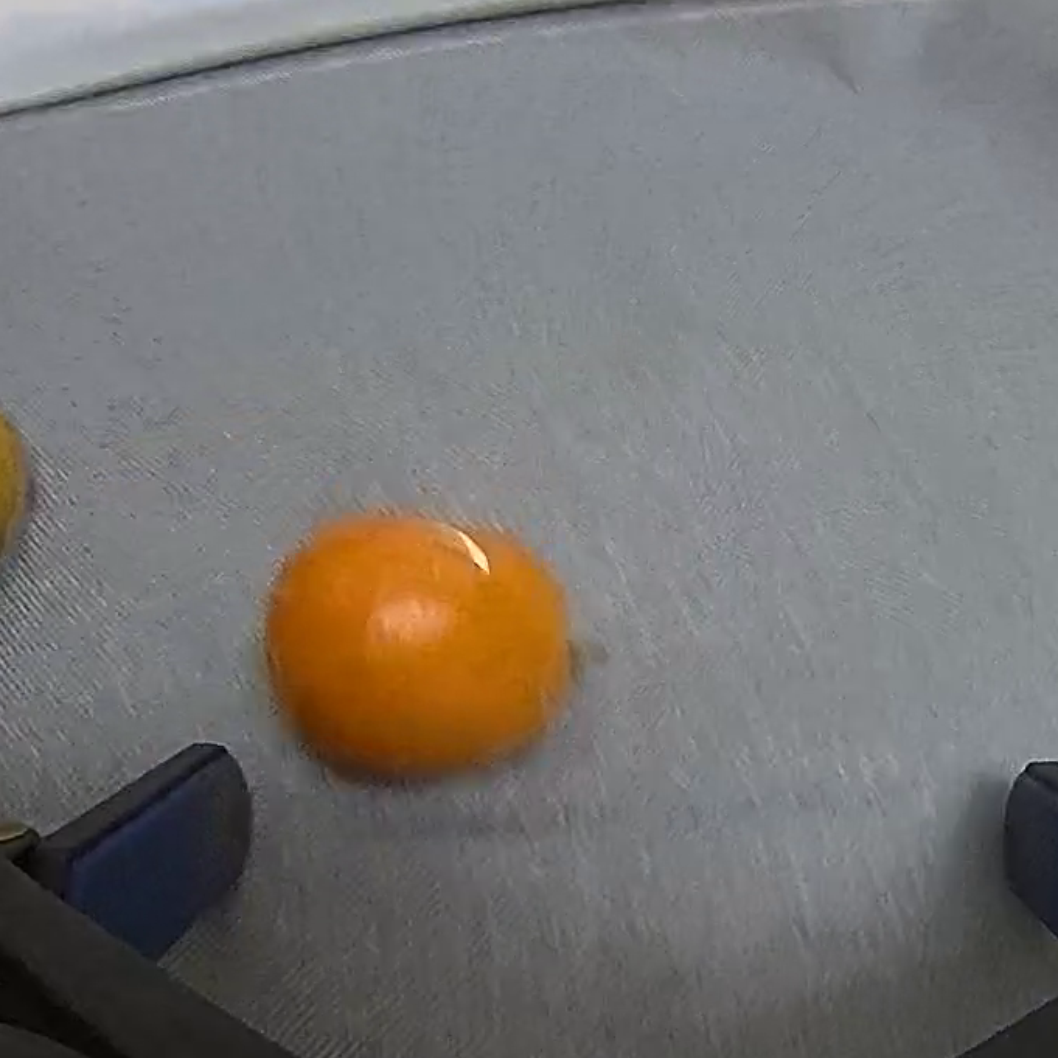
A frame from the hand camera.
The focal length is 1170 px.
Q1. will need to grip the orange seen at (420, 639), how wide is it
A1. 0.037m.

